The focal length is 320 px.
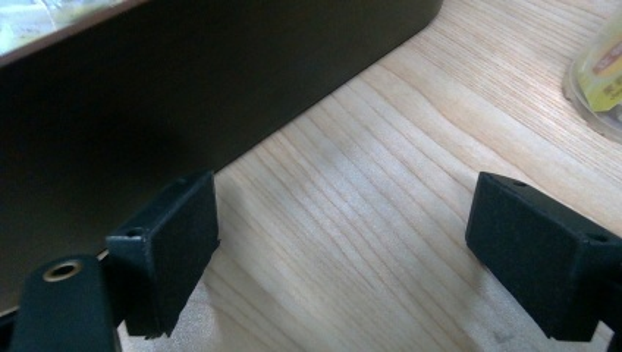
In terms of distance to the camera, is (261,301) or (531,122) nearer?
(261,301)

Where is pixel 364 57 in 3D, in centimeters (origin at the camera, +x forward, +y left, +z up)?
(12.6, -2.1, 4.7)

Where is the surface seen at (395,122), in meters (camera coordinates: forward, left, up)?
(0.122, -0.032, 0.020)

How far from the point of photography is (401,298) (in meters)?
0.09

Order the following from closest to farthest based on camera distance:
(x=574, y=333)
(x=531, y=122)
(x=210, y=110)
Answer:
(x=574, y=333)
(x=210, y=110)
(x=531, y=122)

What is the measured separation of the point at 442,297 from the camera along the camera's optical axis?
9.3 centimetres

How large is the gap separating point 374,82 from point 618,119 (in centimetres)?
8.7

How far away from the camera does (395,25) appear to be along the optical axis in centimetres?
12.5

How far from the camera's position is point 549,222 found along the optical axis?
0.06 metres

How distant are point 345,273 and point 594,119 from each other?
0.361 ft

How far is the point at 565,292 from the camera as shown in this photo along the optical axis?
0.06 meters

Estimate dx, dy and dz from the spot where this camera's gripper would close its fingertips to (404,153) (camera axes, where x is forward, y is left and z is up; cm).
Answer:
(0.3, -2.5, 1.5)

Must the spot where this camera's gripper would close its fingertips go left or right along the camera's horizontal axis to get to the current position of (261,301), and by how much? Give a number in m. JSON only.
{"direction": "left", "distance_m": 0.023}

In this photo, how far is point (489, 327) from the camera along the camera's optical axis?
8.9 cm

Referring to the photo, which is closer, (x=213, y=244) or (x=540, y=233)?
(x=540, y=233)

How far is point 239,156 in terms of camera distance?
4.51 inches

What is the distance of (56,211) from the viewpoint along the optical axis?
75mm

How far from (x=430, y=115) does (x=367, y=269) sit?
0.07 metres

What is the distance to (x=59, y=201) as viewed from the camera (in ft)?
0.24

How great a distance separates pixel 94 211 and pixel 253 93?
0.05 m

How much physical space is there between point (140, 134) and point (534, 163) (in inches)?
4.96

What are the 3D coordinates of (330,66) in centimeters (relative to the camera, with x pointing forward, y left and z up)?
(11.4, -0.7, 3.9)

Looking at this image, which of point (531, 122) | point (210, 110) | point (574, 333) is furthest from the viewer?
point (531, 122)

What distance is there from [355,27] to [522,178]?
3.06 inches

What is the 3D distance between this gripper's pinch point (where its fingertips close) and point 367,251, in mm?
23

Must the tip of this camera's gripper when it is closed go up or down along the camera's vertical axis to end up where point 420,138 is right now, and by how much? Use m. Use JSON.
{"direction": "up", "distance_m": 0.020}
